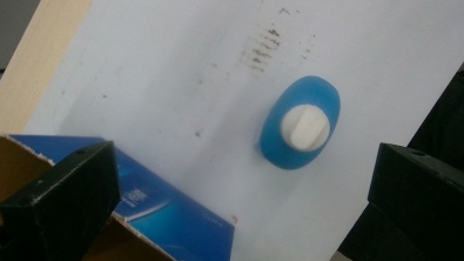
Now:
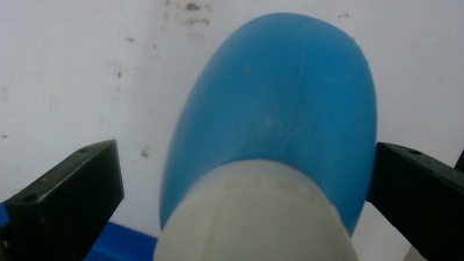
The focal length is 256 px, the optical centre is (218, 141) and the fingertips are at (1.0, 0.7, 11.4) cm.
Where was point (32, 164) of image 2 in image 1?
[114, 119]
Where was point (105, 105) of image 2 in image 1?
[184, 96]
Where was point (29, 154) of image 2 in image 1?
[117, 112]
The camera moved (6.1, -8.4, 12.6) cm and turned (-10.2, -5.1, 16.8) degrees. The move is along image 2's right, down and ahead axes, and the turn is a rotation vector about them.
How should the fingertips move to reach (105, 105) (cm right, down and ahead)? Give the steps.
Same point in image 1: (184, 96)
Lens distortion: small
Corrected for the turn = (184, 96) rotated by (10.2, 5.1, -16.8) degrees = (187, 57)
Parallax in x = 187 - 105 = 82 px
Pixels from centre = 187 - 218 = -31 px
Depth = (focal length · move right - pixels from centre · move ahead) / parallax = (256 · 6.1 - (-31) · 12.6) / 82 = (1561.6 - (-390.6)) / 82 = 1952.2 / 82 = 23.8 cm
Right of the camera = (x - centre x) · depth / focal length = (105 - 218) · 23.8 / 256 = -10.5 cm
Down from the camera = (y - centre y) · depth / focal length = (105 - 141) · 23.8 / 256 = -3.3 cm
From the fingertips = (right, down, depth) - fingertips = (-10.5, -3.3, 23.8) - (1.0, 0.7, 11.4) = (-11.5, -4.0, 12.4) cm
Between the fingers? no
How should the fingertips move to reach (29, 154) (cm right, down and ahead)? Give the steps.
Same point in image 1: (117, 112)
Lens distortion: small
Corrected for the turn = (117, 112) rotated by (10.2, 5.1, -16.8) degrees = (129, 94)
Parallax in x = 129 - 29 = 100 px
Pixels from centre = 129 - 218 = -89 px
Depth = (focal length · move right - pixels from centre · move ahead) / parallax = (256 · 6.1 - (-89) · 12.6) / 100 = (1561.6 - (-1121.4)) / 100 = 2683 / 100 = 26.8 cm
Right of the camera ≈ -20.0 cm
Down from the camera ≈ 1.4 cm
From the fingertips = (right, down, depth) - fingertips = (-20.0, 1.4, 26.8) - (1.0, 0.7, 11.4) = (-21.0, 0.7, 15.4) cm
Between the fingers? no
